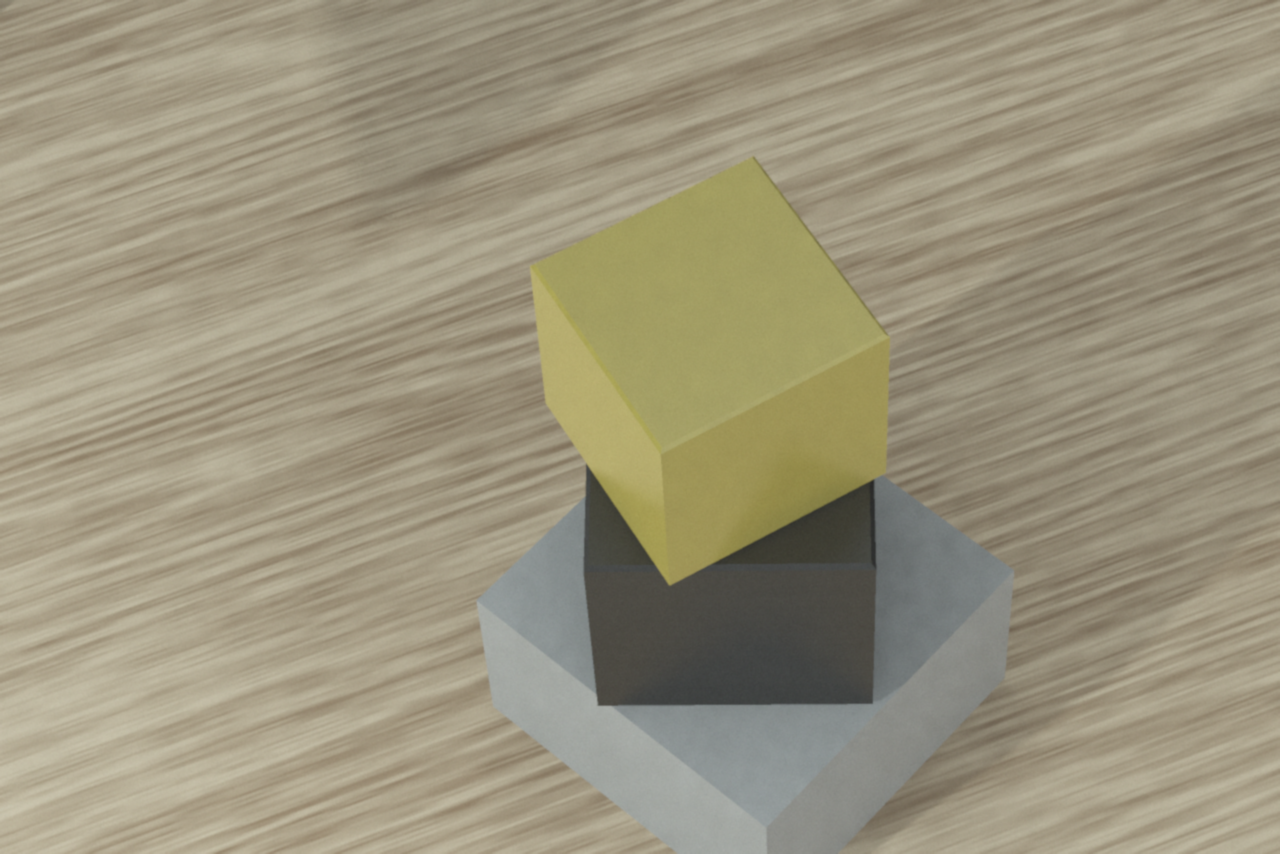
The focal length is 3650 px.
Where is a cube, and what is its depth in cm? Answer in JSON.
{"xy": [713, 368], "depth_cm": 50.9}
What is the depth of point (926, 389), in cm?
64.4
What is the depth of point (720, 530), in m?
0.528
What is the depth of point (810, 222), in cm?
66.5
